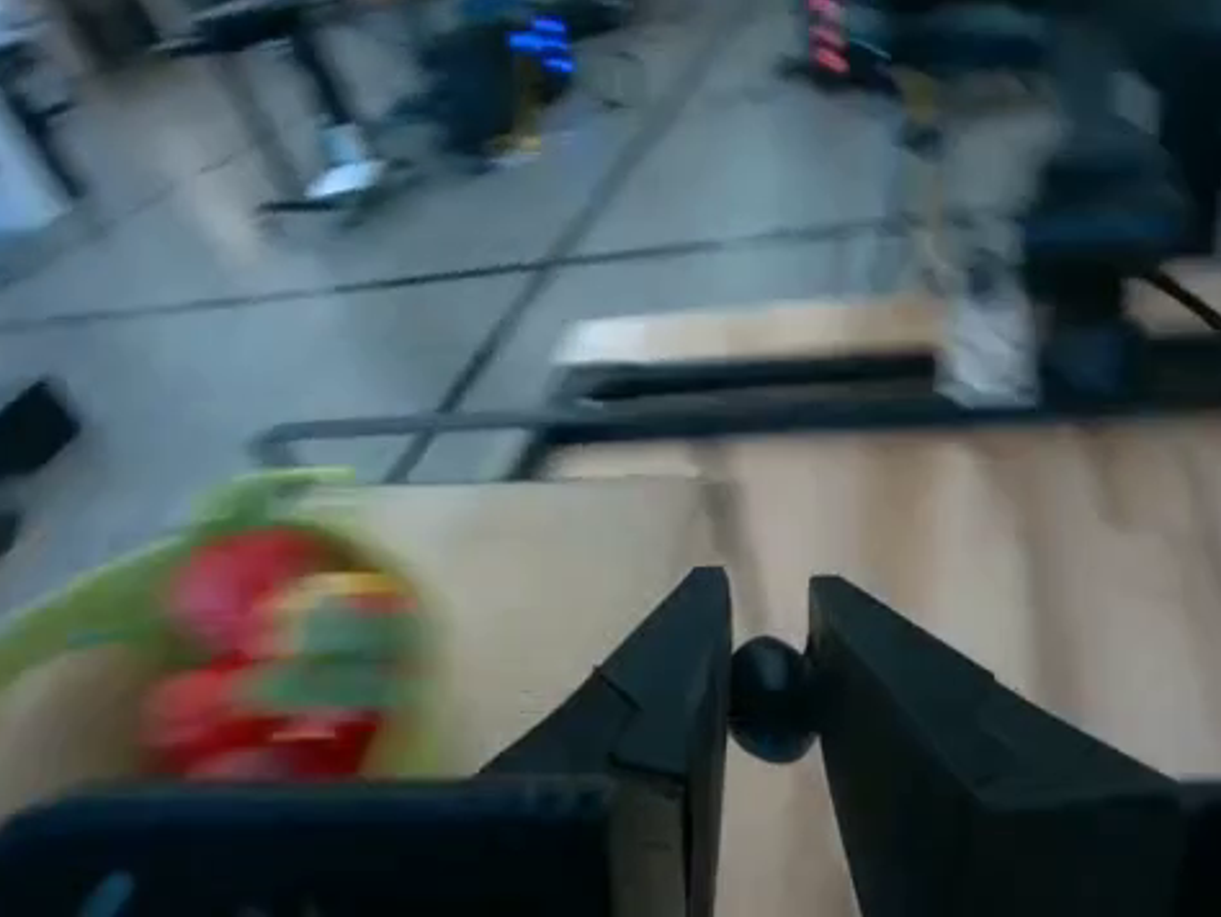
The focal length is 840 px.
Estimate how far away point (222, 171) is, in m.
4.681
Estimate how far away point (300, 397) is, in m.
2.705
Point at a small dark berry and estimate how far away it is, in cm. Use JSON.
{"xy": [766, 696], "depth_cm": 10.0}
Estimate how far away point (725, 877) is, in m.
0.345
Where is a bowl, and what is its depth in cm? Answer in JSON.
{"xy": [16, 725], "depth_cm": 18.6}
